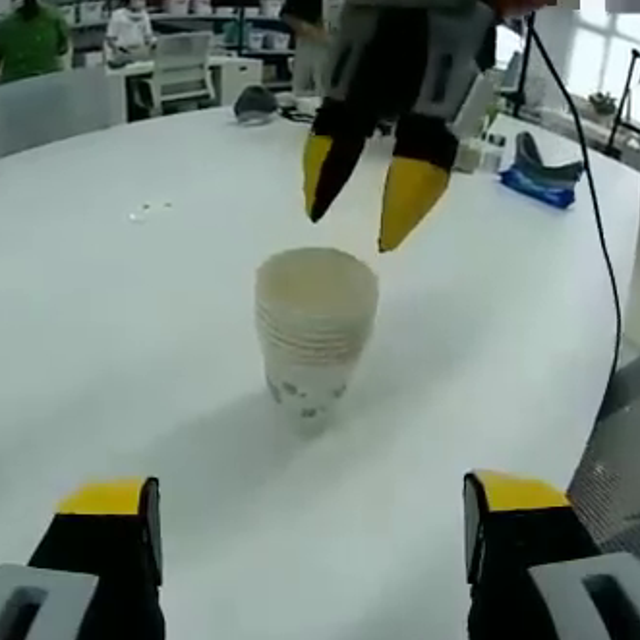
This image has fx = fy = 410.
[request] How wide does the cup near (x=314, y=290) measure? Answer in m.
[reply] 0.067
